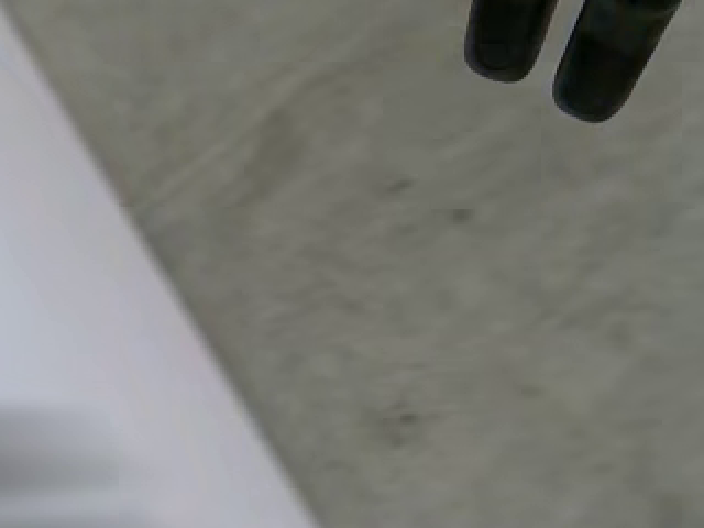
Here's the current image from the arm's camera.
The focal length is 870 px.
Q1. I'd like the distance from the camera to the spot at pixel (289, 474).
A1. Around 0.498 m.

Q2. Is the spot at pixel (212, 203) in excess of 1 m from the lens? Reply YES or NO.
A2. NO.

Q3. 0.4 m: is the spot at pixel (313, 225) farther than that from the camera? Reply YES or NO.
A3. YES.

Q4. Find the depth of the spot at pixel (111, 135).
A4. Around 0.579 m.

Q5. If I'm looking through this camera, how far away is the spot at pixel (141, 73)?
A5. Around 0.581 m.

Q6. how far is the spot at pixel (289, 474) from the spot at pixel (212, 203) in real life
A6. Around 0.176 m.

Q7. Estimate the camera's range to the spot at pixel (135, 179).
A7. Around 0.568 m.

